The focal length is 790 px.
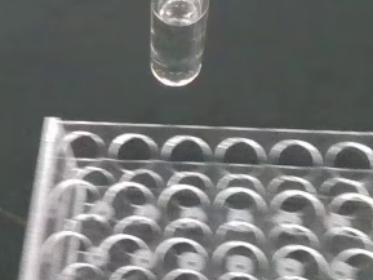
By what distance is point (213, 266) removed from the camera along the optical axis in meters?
0.403

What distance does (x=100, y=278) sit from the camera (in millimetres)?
401

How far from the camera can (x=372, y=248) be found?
407 mm

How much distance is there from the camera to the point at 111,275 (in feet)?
1.317

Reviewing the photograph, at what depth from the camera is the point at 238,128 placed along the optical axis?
0.443 metres

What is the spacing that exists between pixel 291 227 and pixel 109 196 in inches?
3.78

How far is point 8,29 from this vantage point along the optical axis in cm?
48.4

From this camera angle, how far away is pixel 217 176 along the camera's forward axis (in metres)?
0.428

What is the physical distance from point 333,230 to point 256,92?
0.300ft

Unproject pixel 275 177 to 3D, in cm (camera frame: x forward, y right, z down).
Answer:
(42.7, 4.7, 2.0)

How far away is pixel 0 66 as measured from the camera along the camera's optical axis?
470 millimetres

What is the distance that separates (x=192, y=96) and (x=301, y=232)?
100 mm

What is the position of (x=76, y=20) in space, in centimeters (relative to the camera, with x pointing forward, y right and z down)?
(48.6, -6.8, -7.5)

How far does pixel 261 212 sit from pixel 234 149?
0.131 ft
